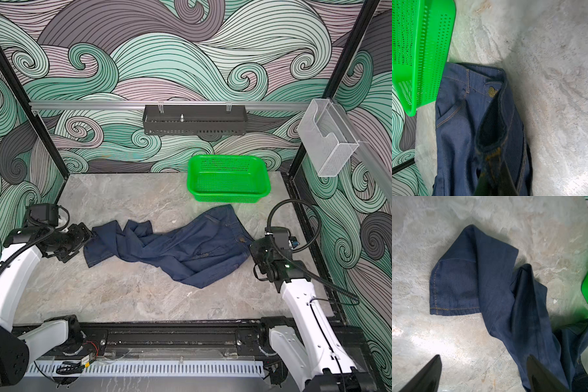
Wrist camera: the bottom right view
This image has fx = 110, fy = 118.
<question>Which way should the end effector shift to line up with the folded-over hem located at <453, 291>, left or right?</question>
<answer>Left</answer>
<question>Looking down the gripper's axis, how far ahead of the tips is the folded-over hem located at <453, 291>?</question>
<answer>Around 5.6 inches</answer>
